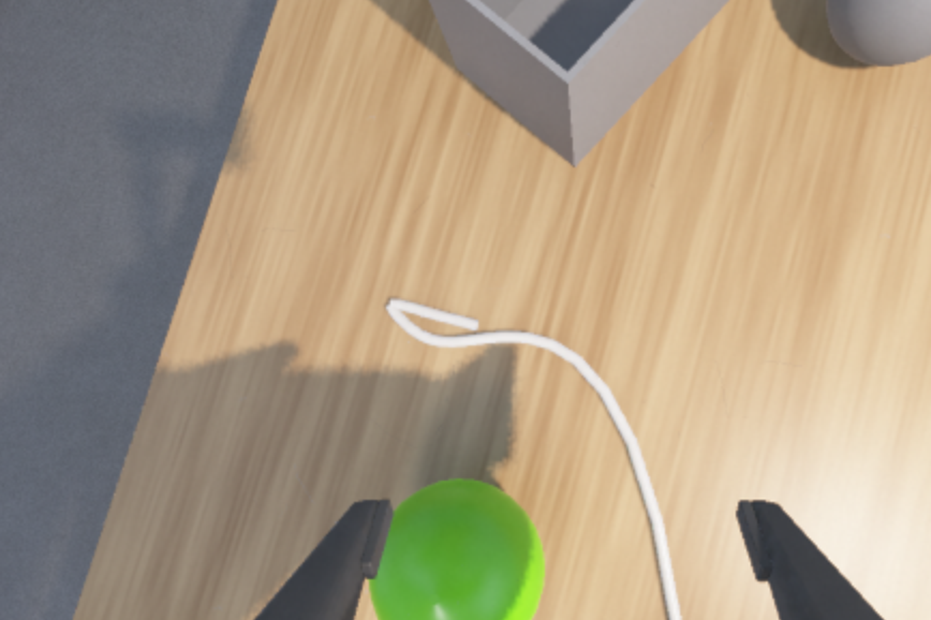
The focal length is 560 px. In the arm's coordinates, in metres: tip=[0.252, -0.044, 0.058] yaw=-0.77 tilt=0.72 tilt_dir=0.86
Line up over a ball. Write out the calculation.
Ball: pixel (457, 573)
Where the gripper would land if it went straight down: (576, 450)
Gap right in the image ≈ -0.038 m
Gap up in the image ≈ -0.034 m
Image right, in the arm's axes = (cos(yaw), sin(yaw)) = (cos(-0.77), sin(-0.77)) = (0.718, -0.696)
Image up, in the arm's axes = (-sin(yaw), cos(yaw)) = (0.696, 0.718)
Move = gap right · image right + gap up · image up = -0.038 · (0.718, -0.696) + (-0.034) · (0.696, 0.718) = (-0.051, 0.002) m
Target = tip + move = (0.252, -0.044) + (-0.051, 0.002) = (0.201, -0.042) m
Length of the move = √((-0.051)² + 0.002²) = 0.051 m
Lined up already (within 0.02 m)? 0.051 ≥ 0.02, so no
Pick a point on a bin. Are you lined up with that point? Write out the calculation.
Bin: pixel (571, 9)
Where the gripper would land if it went straight down: (576, 450)
Gap right in the image ≈ 0.002 m
Gap up in the image ≈ 0.206 m
Image right, in the arm's axes = (cos(yaw), sin(yaw)) = (cos(-0.77), sin(-0.77)) = (0.718, -0.696)
Image up, in the arm's axes = (-sin(yaw), cos(yaw)) = (0.696, 0.718)
Move = gap right · image right + gap up · image up = 0.002 · (0.718, -0.696) + 0.206 · (0.696, 0.718) = (0.145, 0.147) m
Target = tip + move = (0.252, -0.044) + (0.145, 0.147) = (0.397, 0.103) m
Length of the move = √(0.145² + 0.147²) = 0.206 m
Lined up (within 0.02 m)? 0.206 ≥ 0.02, so no
